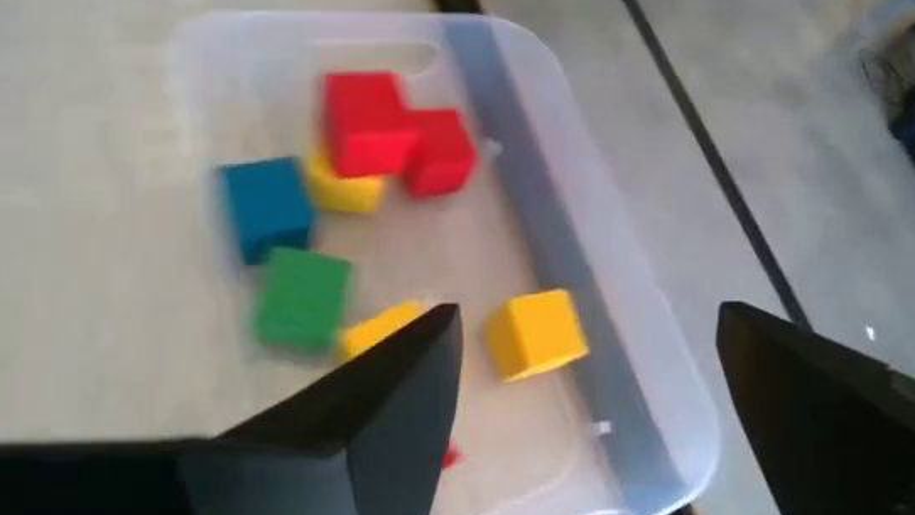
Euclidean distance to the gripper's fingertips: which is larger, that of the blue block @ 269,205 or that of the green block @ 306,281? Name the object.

the blue block

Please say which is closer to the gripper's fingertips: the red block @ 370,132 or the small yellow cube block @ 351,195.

the red block

